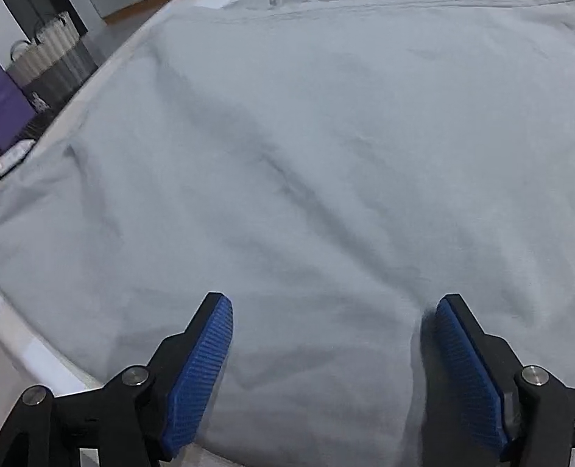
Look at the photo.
closer one (the spot at pixel (496, 67), the spot at pixel (469, 221)) = The spot at pixel (469, 221)
estimated depth of the spot at pixel (441, 55) = 19.0 centimeters
distance between the spot at pixel (546, 87) and the spot at pixel (496, 67) = 3.5 centimeters
point-to-point distance the spot at pixel (374, 345)–the spot at pixel (469, 221) = 6.1 centimeters
the spot at pixel (195, 221) distance from viewpoint = 17.6 centimeters
depth at the spot at pixel (546, 87) = 14.9 centimeters
the spot at pixel (374, 345) vs the spot at pixel (465, 161) closest = The spot at pixel (374, 345)
